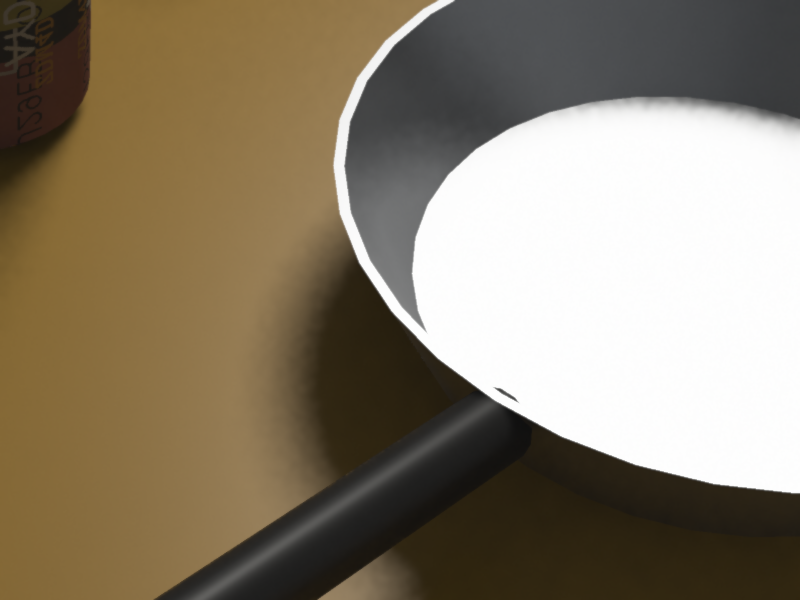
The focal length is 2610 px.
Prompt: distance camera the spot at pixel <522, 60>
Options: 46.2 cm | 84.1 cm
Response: 84.1 cm

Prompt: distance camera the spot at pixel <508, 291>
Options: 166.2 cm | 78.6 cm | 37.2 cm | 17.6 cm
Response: 78.6 cm

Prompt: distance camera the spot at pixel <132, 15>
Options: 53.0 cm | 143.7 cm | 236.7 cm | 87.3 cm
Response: 87.3 cm

